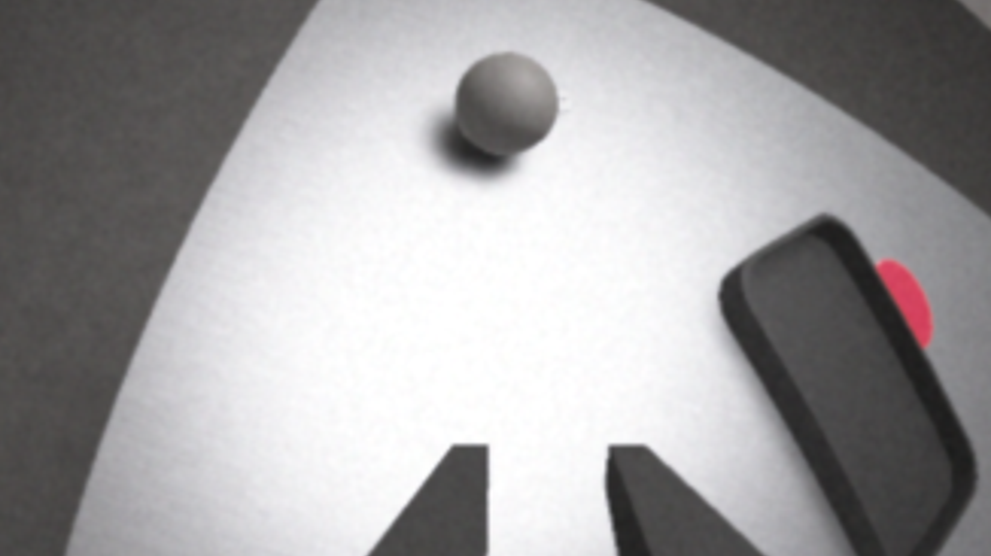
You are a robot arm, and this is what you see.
alignment offset from the tool axis to the ball: left 0.005m, up 0.062m
the tray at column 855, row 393 depth value: 0.436m
the ball distance to camera: 0.351m
